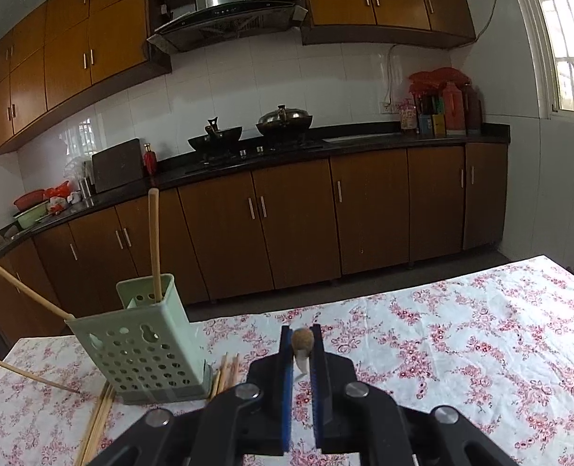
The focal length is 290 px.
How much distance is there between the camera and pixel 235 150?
62.49 inches

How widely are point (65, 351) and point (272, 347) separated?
0.406 meters

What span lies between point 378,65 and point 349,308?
75.47 inches

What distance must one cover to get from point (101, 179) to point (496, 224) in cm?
272.3

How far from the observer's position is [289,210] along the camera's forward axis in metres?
1.449

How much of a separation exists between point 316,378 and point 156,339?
0.235 meters

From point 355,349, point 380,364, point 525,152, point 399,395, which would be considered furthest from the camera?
point 525,152

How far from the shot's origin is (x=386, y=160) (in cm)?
138.6

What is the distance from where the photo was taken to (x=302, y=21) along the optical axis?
146.0 cm

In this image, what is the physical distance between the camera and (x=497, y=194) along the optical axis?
4.826 feet

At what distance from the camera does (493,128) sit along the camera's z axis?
1.454 meters

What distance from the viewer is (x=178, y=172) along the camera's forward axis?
160.1cm

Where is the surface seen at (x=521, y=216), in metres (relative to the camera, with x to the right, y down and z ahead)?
(1.441, -0.145, 1.364)

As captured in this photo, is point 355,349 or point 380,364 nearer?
point 380,364

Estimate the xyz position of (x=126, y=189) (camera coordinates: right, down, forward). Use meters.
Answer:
(-0.966, -0.286, 1.557)

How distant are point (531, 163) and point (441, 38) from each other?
3.296 feet

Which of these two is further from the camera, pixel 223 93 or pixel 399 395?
pixel 223 93

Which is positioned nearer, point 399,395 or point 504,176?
point 399,395

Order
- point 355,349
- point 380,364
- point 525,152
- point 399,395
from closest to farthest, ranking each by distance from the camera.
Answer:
point 399,395 < point 380,364 < point 355,349 < point 525,152

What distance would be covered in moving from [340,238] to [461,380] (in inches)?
50.35

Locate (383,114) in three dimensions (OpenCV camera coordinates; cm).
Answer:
(66.0, -84.7, 184.5)

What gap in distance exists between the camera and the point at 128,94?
1676 mm

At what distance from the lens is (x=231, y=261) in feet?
5.001
